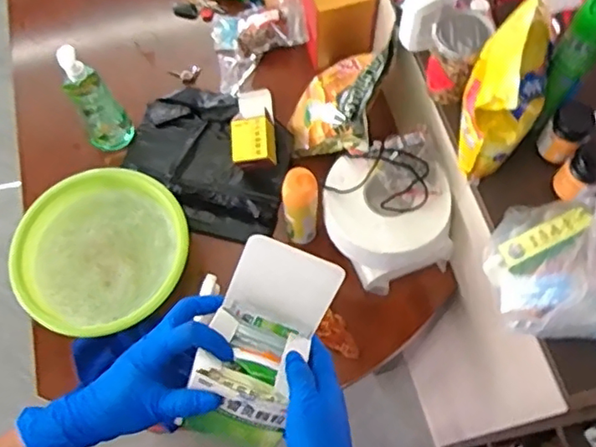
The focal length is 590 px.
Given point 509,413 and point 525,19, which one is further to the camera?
point 509,413

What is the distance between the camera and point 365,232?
1.05m

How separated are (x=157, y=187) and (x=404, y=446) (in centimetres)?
120.4

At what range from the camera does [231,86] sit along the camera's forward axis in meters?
1.35

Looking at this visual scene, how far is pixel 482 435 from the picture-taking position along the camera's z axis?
4.080 feet

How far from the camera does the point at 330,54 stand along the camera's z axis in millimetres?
1290

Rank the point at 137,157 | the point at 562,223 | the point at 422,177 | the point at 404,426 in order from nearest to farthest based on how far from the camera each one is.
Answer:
the point at 562,223, the point at 422,177, the point at 137,157, the point at 404,426

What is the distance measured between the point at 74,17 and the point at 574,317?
153.0 centimetres

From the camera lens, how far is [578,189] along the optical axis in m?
0.91

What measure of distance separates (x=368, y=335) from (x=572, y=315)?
42.1 cm

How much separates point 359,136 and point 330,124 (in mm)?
90

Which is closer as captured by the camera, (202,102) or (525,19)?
(525,19)

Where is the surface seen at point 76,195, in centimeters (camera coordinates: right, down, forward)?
(-44.1, -5.6, 116.3)

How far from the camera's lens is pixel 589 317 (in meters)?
0.80

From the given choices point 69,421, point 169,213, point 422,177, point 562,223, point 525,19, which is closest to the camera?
point 69,421

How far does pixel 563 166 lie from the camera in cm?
92.9

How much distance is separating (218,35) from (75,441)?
1138 mm

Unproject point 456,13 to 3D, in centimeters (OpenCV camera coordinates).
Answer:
(25.6, -33.9, 94.6)

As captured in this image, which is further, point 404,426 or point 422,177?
point 404,426

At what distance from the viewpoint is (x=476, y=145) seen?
2.999 ft

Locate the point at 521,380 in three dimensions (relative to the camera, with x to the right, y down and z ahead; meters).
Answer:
(0.398, 0.279, 1.043)

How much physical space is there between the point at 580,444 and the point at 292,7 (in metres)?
1.03

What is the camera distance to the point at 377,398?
6.261 feet
